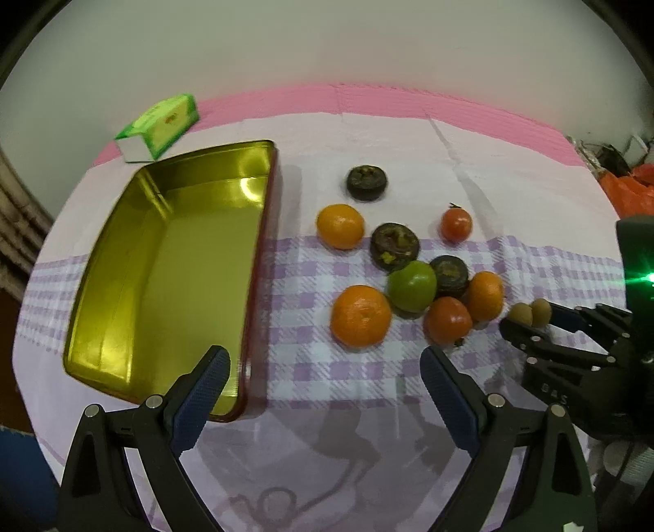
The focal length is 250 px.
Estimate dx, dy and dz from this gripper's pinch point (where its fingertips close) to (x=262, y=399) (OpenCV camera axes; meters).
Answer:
(-0.040, 0.042, 0.013)

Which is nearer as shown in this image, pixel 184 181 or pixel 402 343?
pixel 402 343

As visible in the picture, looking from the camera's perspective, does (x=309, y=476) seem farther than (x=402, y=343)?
No

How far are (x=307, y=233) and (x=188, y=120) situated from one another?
350mm

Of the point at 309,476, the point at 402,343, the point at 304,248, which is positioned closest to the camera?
the point at 309,476

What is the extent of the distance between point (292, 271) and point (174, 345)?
0.385ft

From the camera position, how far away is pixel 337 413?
15.1 centimetres

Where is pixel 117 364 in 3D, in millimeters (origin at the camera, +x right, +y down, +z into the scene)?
(-189, 79, 161)

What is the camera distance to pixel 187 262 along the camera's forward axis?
0.209 meters

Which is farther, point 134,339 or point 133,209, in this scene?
point 133,209

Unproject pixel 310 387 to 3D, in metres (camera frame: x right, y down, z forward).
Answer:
(-0.010, 0.074, 0.160)

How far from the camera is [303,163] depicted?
0.881 feet

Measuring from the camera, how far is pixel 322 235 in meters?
0.198

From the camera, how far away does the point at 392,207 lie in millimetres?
235

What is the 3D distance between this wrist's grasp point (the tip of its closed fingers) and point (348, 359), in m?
0.046

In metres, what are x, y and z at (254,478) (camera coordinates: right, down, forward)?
(-0.049, 0.138, 0.128)

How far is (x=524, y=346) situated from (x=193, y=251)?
0.289 m

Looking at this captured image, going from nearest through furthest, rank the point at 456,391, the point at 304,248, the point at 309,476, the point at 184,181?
the point at 456,391 < the point at 309,476 < the point at 304,248 < the point at 184,181

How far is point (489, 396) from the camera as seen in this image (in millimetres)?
66

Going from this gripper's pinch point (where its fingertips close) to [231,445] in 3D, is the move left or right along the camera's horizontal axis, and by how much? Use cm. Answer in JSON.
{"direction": "left", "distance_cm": 6.5}

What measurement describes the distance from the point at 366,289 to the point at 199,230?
17.4 cm

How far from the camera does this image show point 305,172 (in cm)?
26.1

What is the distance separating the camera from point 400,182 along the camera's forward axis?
25.2 centimetres

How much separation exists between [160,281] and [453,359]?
0.259 metres

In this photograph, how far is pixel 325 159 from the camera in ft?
0.892

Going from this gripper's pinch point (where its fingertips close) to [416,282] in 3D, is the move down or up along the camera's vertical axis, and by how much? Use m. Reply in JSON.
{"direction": "up", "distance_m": 0.032}
